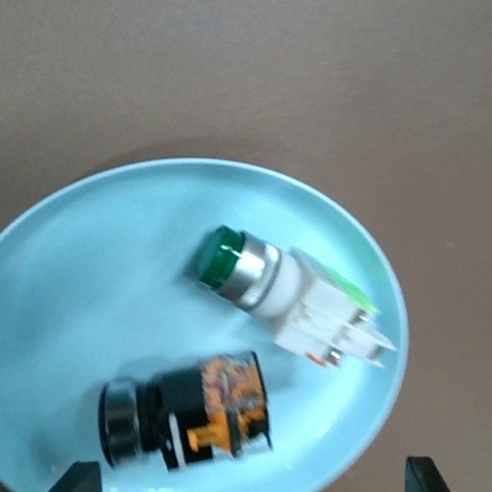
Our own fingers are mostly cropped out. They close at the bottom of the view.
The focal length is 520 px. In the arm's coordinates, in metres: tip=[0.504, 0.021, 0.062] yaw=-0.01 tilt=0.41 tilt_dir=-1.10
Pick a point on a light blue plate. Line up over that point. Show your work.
Light blue plate: at (61, 296)
Where the gripper would land: (234, 356)
Error right in the picture ≈ -0.065 m
Error up in the picture ≈ 0.034 m
Picture right, in the arm's axes = (cos(yaw), sin(yaw)) = (cos(-0.01), sin(-0.01)) = (1.000, -0.010)
Picture up, in the arm's axes = (-sin(yaw), cos(yaw)) = (0.010, 1.000)
Move = error right · picture right + error up · picture up = -0.065 · (1.000, -0.010) + 0.034 · (0.010, 1.000) = (-0.065, 0.035) m
New position = tip + move = (0.504, 0.021) + (-0.065, 0.035) = (0.439, 0.056) m
Length of the move = √((-0.065)² + 0.035²) = 0.074 m
Already lined up (within 0.02 m)? 0.074 ≥ 0.02, so no
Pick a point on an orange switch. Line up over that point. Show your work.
Orange switch: at (192, 410)
Where the gripper would land: (234, 356)
Error right in the picture ≈ -0.019 m
Error up in the picture ≈ -0.009 m
Picture right, in the arm's axes = (cos(yaw), sin(yaw)) = (cos(-0.01), sin(-0.01)) = (1.000, -0.010)
Picture up, in the arm's axes = (-sin(yaw), cos(yaw)) = (0.010, 1.000)
Move = error right · picture right + error up · picture up = -0.019 · (1.000, -0.010) + (-0.009) · (0.010, 1.000) = (-0.019, -0.009) m
New position = tip + move = (0.504, 0.021) + (-0.019, -0.009) = (0.485, 0.012) m
Length of the move = √((-0.019)² + (-0.009)²) = 0.021 m
Already lined up (within 0.02 m)? 0.021 ≥ 0.02, so no
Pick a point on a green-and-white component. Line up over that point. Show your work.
Green-and-white component: at (285, 293)
Where the gripper would land: (234, 356)
Error right in the picture ≈ 0.020 m
Error up in the picture ≈ 0.037 m
Picture right, in the arm's axes = (cos(yaw), sin(yaw)) = (cos(-0.01), sin(-0.01)) = (1.000, -0.010)
Picture up, in the arm's axes = (-sin(yaw), cos(yaw)) = (0.010, 1.000)
Move = error right · picture right + error up · picture up = 0.020 · (1.000, -0.010) + 0.037 · (0.010, 1.000) = (0.020, 0.037) m
New position = tip + move = (0.504, 0.021) + (0.020, 0.037) = (0.524, 0.058) m
Length of the move = √(0.020² + 0.037²) = 0.042 m
Already lined up (within 0.02 m)? 0.042 ≥ 0.02, so no
